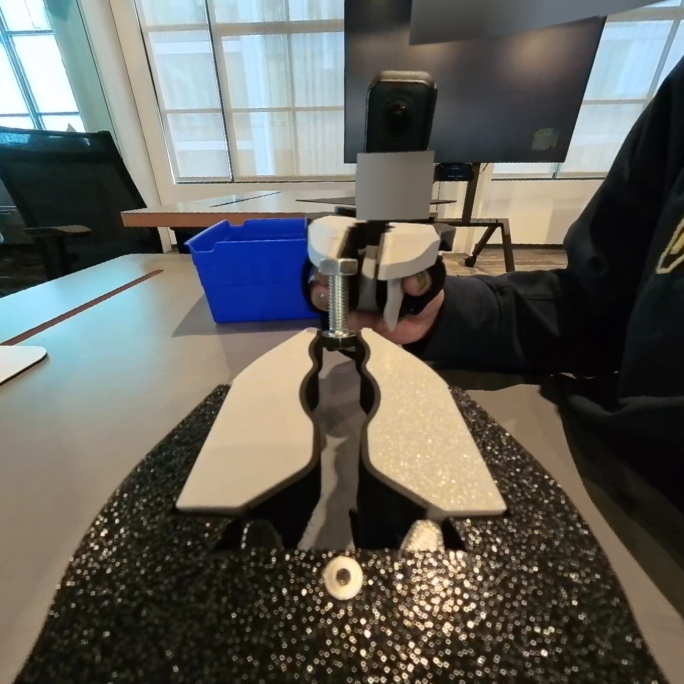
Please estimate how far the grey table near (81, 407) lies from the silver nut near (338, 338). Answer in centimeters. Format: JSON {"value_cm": 26.7}
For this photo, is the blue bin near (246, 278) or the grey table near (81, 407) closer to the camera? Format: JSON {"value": "grey table"}
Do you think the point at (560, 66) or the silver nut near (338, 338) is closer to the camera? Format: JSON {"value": "silver nut near (338, 338)"}
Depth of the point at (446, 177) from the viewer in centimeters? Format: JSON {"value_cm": 257.8}
